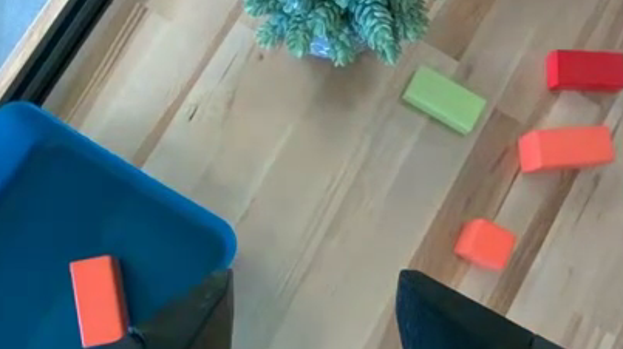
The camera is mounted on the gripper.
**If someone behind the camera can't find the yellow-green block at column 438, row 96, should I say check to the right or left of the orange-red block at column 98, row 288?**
right

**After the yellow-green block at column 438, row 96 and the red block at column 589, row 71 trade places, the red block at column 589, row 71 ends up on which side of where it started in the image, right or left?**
left

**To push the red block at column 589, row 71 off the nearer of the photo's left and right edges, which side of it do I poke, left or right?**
left

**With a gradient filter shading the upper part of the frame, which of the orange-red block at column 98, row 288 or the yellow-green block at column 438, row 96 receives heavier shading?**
the yellow-green block

